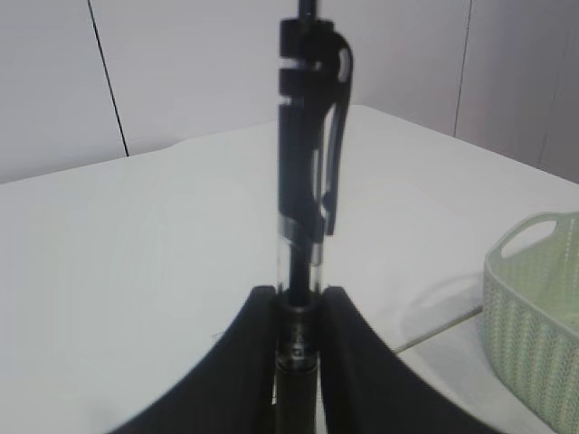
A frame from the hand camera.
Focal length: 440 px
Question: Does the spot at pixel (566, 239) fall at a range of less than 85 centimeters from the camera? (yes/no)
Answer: Yes.

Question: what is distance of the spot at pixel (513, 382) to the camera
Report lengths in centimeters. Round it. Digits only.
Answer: 31

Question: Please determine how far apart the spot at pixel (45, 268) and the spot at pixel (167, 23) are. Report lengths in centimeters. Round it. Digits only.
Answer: 45

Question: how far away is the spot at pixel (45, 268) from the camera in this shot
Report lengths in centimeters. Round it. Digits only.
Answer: 49

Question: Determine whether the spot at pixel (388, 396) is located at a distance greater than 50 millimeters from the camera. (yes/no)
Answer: Yes.

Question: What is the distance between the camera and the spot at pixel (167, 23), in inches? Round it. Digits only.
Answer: 29

